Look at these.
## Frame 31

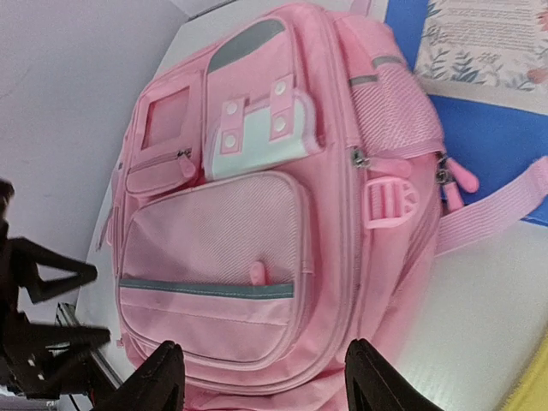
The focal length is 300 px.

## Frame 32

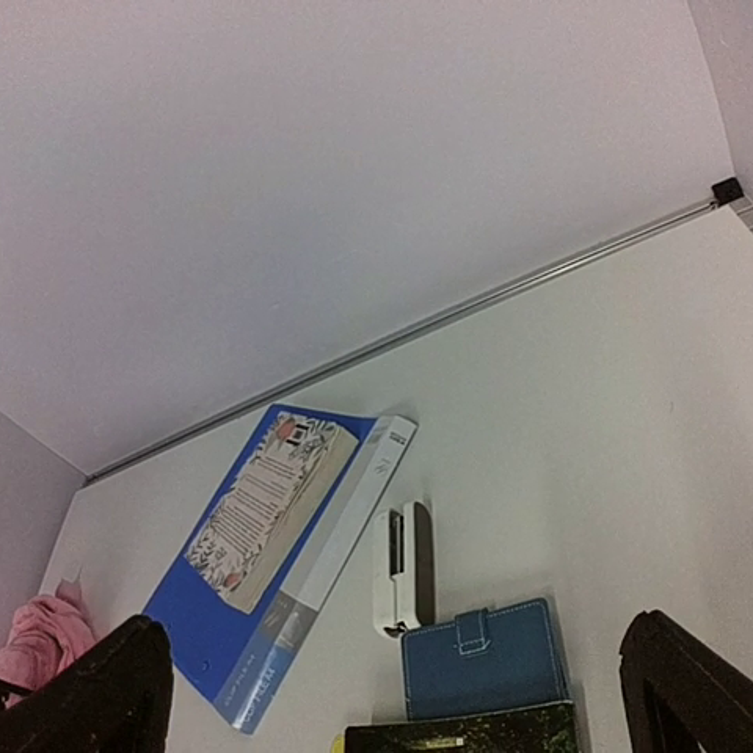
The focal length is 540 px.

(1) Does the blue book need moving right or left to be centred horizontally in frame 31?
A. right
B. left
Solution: B. left
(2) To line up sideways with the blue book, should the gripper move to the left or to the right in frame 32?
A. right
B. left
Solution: B. left
